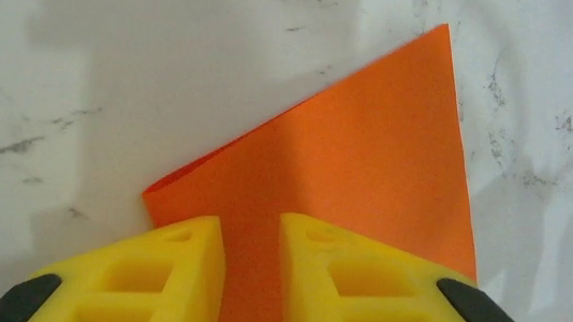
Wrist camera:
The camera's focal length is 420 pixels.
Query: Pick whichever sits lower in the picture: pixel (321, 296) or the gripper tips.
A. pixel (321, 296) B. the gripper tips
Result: A
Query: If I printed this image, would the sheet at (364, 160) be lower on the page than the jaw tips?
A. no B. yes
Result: A
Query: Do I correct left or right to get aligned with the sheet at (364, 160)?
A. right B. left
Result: A
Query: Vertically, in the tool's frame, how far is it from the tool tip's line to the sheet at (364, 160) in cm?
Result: 0.5 centimeters up
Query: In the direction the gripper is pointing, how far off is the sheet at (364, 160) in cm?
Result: 2.2 centimeters
